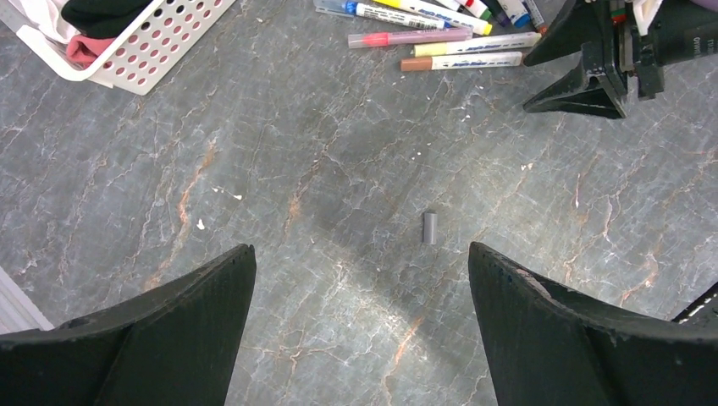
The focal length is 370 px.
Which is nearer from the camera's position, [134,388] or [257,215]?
[134,388]

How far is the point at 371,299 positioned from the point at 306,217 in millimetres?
104

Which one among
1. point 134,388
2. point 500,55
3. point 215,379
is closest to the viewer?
point 134,388

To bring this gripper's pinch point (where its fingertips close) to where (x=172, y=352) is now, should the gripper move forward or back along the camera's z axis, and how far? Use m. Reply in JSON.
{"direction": "back", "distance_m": 0.064}

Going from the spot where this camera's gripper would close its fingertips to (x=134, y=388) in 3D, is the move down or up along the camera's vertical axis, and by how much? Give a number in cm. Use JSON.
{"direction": "down", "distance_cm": 1.8}

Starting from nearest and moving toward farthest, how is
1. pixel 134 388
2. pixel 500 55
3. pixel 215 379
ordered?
pixel 134 388 → pixel 215 379 → pixel 500 55

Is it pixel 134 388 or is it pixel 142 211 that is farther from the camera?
pixel 142 211

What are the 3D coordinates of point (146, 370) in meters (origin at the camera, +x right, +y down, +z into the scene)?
(-0.045, 0.034, 0.075)

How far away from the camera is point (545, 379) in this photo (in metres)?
0.085

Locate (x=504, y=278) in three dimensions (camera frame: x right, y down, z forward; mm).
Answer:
(42, 22, 109)

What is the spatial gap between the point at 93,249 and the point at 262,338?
194 millimetres

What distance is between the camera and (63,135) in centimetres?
36.7

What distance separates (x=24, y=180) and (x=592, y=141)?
1.877 feet

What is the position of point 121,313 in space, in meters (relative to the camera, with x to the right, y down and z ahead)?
(-0.054, 0.024, 0.080)

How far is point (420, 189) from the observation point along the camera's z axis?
362 mm

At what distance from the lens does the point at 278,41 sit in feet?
1.192

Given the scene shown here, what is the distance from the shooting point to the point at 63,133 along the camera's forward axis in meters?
0.367

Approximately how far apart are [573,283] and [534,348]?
320mm

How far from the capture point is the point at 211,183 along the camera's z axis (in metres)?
0.366

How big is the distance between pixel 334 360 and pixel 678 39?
1.206ft

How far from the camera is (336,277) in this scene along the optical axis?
1.196 ft

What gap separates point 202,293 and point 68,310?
1.255 feet

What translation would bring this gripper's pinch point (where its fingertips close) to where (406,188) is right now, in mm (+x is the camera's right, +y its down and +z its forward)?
(44, -34, 213)

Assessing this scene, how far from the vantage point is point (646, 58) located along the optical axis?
0.693ft

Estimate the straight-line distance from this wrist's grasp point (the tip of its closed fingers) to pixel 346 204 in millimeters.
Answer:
216

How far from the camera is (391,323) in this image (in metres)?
0.364

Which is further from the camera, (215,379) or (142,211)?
(142,211)
